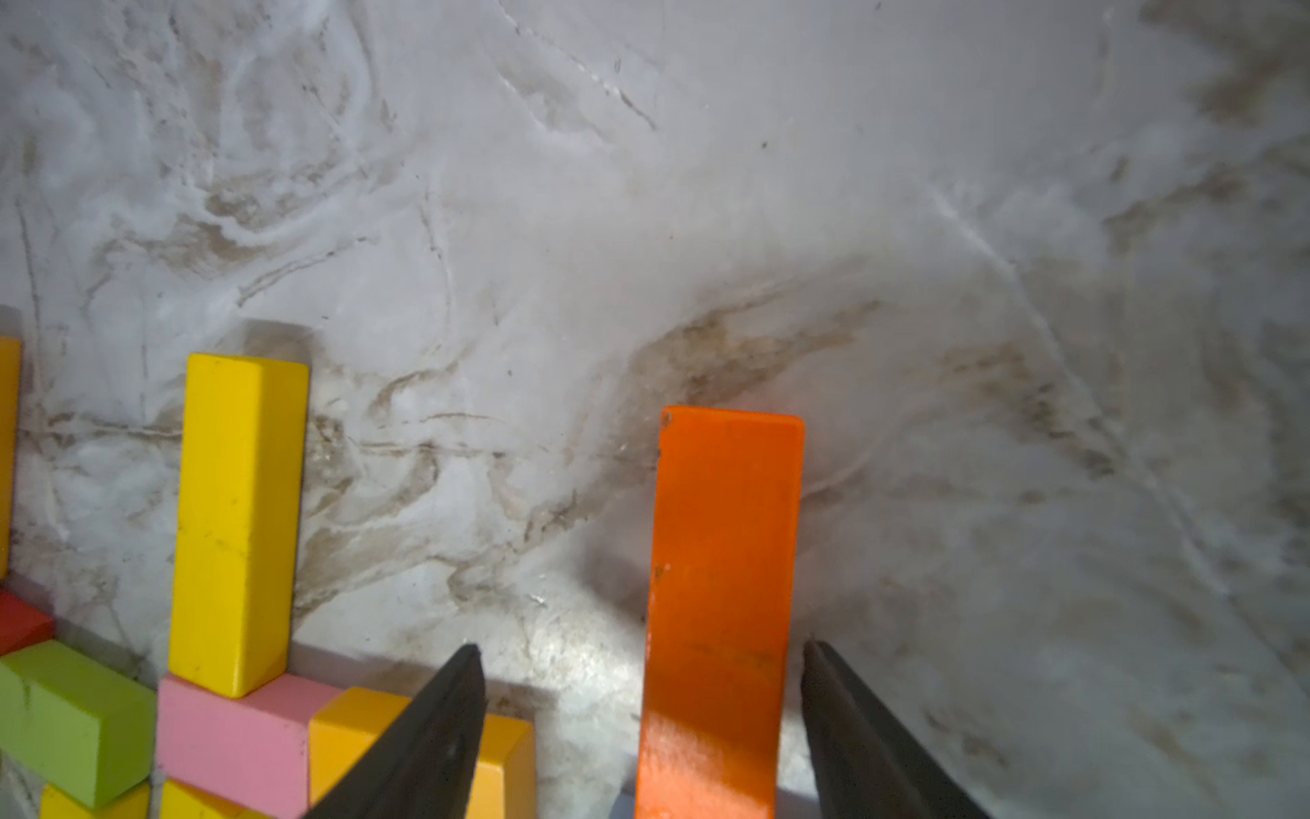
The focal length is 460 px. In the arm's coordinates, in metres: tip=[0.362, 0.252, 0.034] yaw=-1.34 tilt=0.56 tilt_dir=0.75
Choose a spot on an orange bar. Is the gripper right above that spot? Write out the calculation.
Orange bar: pixel (724, 566)
Spot straight below the gripper: (651, 664)
Offset right in the picture ~ 0.015 m
Offset up in the picture ~ 0.021 m
Picture right, in the arm's axes = (cos(yaw), sin(yaw)) = (cos(-1.34), sin(-1.34)) = (0.229, -0.973)
Picture up, in the arm's axes = (-sin(yaw), cos(yaw)) = (0.973, 0.229)
Move = offset right * picture right + offset up * picture up = 0.015 * (0.229, -0.973) + 0.021 * (0.973, 0.229) = (0.024, -0.010) m
New position = tip + move = (0.362, 0.252) + (0.024, -0.010) = (0.386, 0.242) m
Length of the move = sqrt(0.024**2 + (-0.010)**2) = 0.026 m
Lined up (within 0.02 m)? 0.026 >= 0.02, so no
